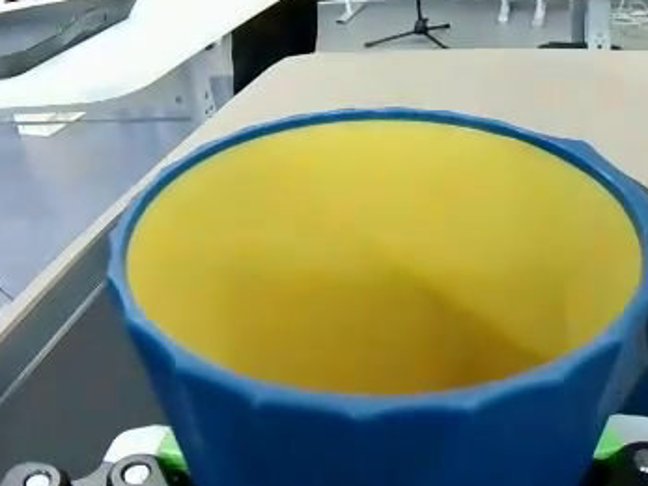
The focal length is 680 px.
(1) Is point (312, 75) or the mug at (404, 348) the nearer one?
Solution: the mug at (404, 348)
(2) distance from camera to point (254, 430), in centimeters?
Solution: ~7.0 cm
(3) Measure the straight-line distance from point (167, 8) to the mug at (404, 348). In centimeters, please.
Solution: ~86.1 cm
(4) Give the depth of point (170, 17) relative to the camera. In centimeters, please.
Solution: ~84.8 cm
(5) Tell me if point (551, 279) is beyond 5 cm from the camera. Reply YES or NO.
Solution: YES
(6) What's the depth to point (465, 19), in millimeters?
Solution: ~3755 mm
